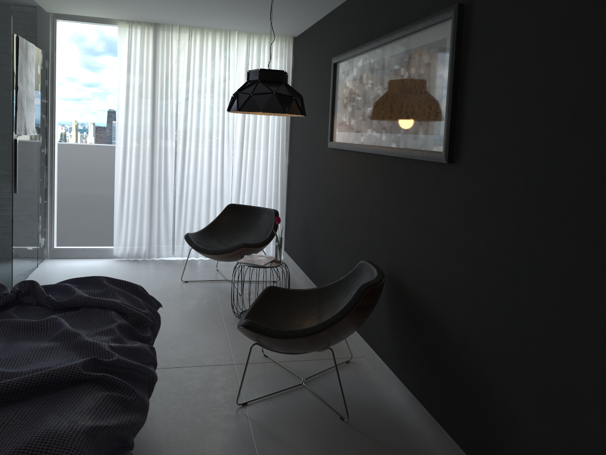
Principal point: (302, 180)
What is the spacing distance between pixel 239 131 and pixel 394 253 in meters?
3.14

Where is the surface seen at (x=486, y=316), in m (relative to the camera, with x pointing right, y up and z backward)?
(0.75, -0.55, -2.14)

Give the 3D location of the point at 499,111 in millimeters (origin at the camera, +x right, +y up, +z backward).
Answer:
(789, 279, -2095)

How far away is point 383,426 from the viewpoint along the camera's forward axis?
8.60ft

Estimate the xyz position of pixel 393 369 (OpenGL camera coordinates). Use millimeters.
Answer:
(521, -1080, -2998)

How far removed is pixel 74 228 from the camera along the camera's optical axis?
554 cm

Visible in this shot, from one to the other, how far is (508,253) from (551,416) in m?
0.57

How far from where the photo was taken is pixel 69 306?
2.41 m

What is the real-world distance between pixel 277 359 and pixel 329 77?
7.58 ft

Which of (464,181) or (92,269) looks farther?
(92,269)

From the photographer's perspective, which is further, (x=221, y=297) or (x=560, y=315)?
(x=221, y=297)

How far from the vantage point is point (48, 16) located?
5.21m

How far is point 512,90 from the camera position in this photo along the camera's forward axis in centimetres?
202

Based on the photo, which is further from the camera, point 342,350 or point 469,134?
point 342,350

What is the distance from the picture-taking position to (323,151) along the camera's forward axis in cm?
454

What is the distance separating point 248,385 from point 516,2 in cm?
237

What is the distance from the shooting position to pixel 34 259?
4.96m

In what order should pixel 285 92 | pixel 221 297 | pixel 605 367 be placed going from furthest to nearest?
pixel 221 297 > pixel 285 92 > pixel 605 367

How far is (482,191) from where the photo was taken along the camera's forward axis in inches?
86.4

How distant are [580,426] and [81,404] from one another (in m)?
1.59

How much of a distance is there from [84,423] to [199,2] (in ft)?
11.7

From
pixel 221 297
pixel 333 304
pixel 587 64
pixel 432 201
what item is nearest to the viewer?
pixel 587 64

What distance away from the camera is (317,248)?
182 inches
